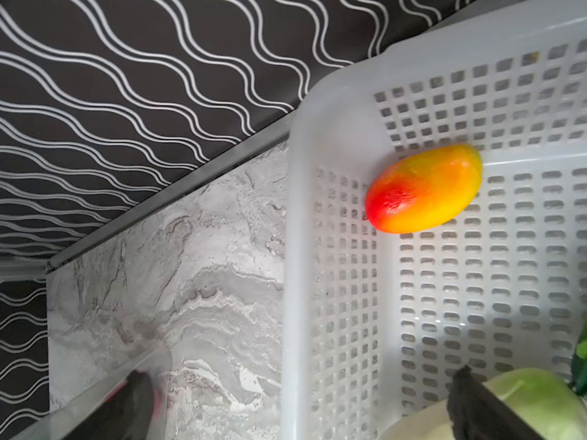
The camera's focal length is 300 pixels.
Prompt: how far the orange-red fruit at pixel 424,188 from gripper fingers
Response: about 15 cm

